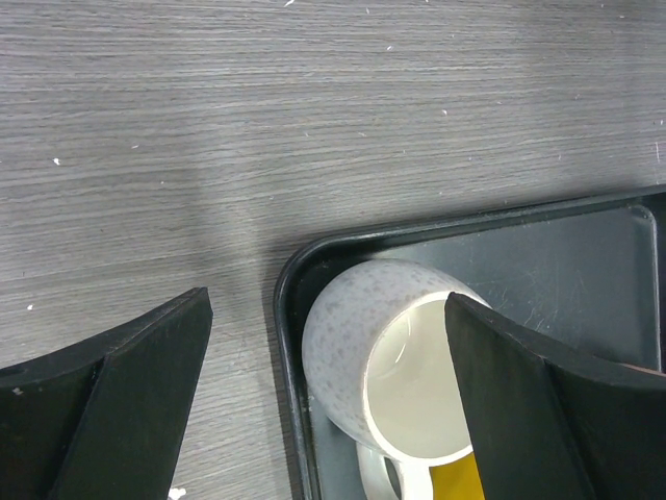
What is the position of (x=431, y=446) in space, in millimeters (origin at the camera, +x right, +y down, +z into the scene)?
(45, 90, 187)

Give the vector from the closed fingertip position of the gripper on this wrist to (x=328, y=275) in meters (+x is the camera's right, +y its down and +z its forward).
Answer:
(-0.001, -0.003, 0.096)

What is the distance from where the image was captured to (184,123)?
0.707 ft

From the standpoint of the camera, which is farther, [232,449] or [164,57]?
[232,449]

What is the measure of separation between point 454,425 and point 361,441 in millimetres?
49

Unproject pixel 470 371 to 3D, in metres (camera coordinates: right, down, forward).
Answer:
(0.041, 0.036, 0.122)

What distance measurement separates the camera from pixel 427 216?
267mm

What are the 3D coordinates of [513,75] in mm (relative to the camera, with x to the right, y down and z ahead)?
(126, -123, 282)

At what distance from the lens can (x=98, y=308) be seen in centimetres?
20.8

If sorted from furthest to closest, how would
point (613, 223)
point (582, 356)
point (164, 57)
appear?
point (613, 223) > point (164, 57) > point (582, 356)

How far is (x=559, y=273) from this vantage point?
0.306 m

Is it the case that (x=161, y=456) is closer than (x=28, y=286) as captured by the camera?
Yes

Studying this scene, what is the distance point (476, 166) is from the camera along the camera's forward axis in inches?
10.88

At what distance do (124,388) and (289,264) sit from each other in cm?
13.2

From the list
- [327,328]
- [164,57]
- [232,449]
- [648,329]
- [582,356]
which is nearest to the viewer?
[582,356]

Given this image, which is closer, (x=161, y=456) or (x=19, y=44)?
(x=161, y=456)

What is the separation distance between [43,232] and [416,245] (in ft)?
0.681

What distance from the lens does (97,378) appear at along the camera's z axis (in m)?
0.077

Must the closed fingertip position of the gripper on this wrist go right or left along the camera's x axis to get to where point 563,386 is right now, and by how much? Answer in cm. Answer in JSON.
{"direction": "right", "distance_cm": 4.4}

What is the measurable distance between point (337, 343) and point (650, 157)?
1.057ft

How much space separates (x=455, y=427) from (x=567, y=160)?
0.220 m

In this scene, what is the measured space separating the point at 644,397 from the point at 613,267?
32.6cm

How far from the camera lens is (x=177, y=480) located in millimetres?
226

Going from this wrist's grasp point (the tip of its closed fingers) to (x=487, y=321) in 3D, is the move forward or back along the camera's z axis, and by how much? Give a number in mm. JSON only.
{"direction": "back", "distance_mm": 39}

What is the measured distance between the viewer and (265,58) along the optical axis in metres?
0.227

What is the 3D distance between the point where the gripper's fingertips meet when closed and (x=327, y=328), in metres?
0.043

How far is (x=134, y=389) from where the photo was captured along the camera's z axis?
91 mm
